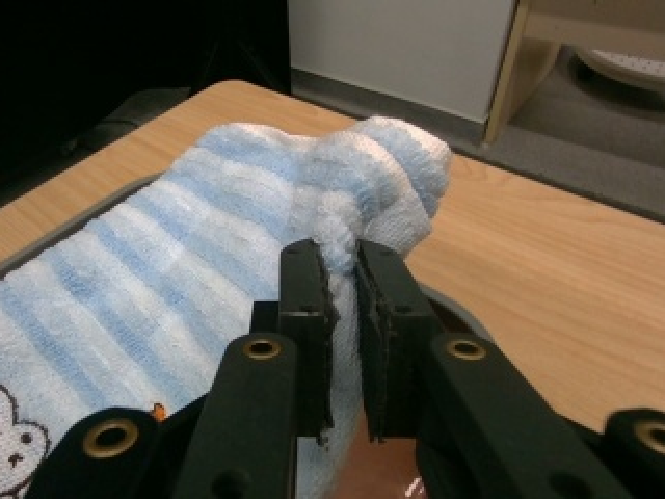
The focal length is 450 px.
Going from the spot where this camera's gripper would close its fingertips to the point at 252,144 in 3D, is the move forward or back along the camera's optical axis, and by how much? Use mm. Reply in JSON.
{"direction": "forward", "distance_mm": 55}

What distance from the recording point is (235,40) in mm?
1266

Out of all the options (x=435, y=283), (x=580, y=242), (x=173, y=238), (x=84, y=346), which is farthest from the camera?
(x=580, y=242)

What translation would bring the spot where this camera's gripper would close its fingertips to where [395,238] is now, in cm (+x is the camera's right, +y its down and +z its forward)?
(1.8, -1.0, 1.8)

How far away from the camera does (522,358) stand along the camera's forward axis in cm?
25.0

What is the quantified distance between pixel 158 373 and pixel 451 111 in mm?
1387

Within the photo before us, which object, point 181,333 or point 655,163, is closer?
point 181,333

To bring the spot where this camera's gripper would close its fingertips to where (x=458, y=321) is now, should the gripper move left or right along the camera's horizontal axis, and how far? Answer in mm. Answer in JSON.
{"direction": "right", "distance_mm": 44}

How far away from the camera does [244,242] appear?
0.143 m

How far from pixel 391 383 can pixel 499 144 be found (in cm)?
142.6

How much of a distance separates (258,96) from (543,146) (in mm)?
1152

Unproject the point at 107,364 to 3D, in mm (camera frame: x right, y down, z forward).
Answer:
(-59, 30, 113)

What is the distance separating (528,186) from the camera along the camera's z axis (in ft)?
1.142

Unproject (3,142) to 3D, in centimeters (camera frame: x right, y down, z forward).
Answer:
(-91.9, -29.9, 118.1)

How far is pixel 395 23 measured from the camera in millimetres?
1271

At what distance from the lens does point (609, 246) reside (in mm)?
305

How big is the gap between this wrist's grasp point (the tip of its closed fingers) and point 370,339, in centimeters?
2.9

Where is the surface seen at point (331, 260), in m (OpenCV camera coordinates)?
(0.000, 0.003, 0.108)

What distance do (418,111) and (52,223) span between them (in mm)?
1249

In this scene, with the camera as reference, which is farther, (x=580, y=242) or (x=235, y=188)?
(x=580, y=242)

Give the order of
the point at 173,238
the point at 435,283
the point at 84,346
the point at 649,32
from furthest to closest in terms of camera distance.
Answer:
the point at 649,32 → the point at 435,283 → the point at 173,238 → the point at 84,346

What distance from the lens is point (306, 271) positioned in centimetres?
9.2

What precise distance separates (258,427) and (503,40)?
132.8 centimetres

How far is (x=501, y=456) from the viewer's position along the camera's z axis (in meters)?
0.050

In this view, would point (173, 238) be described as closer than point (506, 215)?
Yes

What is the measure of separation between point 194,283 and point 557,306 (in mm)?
223

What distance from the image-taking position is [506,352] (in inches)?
9.94
